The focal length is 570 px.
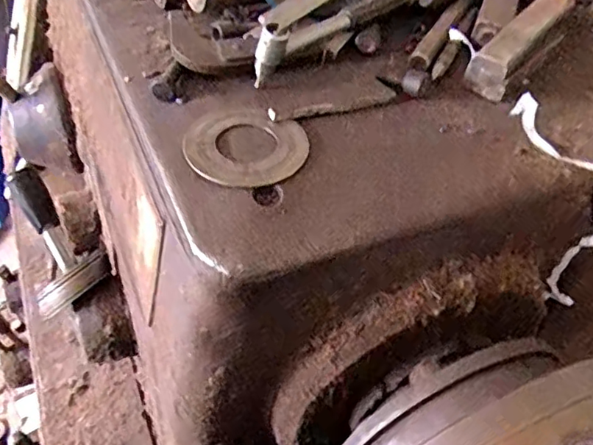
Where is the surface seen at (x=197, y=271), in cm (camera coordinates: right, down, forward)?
(-5.3, 2.6, 30.4)

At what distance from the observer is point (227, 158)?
0.333 meters

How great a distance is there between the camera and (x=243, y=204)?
312 mm

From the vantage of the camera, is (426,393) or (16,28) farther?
(16,28)

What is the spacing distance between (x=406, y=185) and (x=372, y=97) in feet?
0.278

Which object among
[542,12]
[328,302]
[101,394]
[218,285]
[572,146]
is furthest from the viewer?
[101,394]

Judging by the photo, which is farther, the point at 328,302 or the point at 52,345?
the point at 52,345

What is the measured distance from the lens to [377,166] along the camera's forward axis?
344mm

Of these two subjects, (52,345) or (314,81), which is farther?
(52,345)

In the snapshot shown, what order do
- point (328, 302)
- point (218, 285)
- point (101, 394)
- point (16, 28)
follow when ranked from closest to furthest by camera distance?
1. point (218, 285)
2. point (328, 302)
3. point (101, 394)
4. point (16, 28)

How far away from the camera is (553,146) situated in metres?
0.380

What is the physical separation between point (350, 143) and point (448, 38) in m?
0.143

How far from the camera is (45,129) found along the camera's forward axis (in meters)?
0.688

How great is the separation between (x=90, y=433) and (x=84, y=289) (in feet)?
0.661

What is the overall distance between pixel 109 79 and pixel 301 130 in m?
0.177

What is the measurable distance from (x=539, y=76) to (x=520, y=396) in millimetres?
253

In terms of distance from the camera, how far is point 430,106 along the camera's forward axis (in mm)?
387

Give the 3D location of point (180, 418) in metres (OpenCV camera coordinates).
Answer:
(-0.077, 0.130, 0.380)

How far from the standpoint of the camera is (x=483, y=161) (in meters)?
0.359

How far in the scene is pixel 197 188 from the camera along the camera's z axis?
0.316 m

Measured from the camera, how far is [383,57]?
429 millimetres

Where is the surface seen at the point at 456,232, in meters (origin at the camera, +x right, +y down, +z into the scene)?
(0.095, 0.006, 0.344)

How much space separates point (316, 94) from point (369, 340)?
16.4 cm
